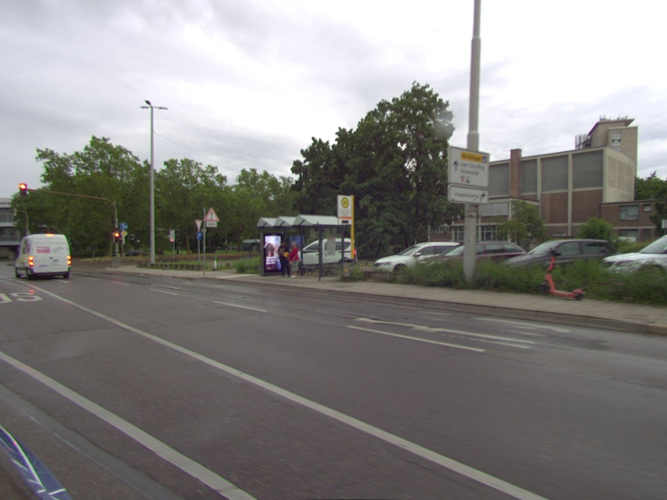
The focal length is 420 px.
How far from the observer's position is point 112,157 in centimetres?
5388

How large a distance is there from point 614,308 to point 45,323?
12.6 meters

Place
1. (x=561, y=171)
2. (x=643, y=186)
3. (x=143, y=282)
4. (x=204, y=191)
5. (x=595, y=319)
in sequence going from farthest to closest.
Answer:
1. (x=643, y=186)
2. (x=561, y=171)
3. (x=204, y=191)
4. (x=143, y=282)
5. (x=595, y=319)

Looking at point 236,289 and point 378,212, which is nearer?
point 236,289

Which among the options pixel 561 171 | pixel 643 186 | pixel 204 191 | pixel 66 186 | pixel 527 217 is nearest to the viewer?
pixel 527 217

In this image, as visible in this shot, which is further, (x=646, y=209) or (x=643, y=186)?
(x=643, y=186)

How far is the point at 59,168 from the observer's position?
170 ft

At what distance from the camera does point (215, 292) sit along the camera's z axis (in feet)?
54.0

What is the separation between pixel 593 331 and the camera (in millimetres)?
7670

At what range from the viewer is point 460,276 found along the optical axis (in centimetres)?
1308

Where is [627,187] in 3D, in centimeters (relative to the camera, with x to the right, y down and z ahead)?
(5132, -1064, 7024)

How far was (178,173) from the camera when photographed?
2538 inches

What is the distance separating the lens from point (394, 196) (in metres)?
43.4

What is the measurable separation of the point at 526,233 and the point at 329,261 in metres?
21.0

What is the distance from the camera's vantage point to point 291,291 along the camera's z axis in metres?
15.6

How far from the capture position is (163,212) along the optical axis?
61344 mm

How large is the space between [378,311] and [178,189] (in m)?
61.2

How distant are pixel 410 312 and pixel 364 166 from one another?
3728 centimetres

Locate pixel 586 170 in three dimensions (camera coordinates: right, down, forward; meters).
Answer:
(40.15, -12.23, 64.03)

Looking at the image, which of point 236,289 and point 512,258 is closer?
point 512,258

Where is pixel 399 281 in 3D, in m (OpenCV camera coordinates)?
(2.44, 1.12, 15.32)

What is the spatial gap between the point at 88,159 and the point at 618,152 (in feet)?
262

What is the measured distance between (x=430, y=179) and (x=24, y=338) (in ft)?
133
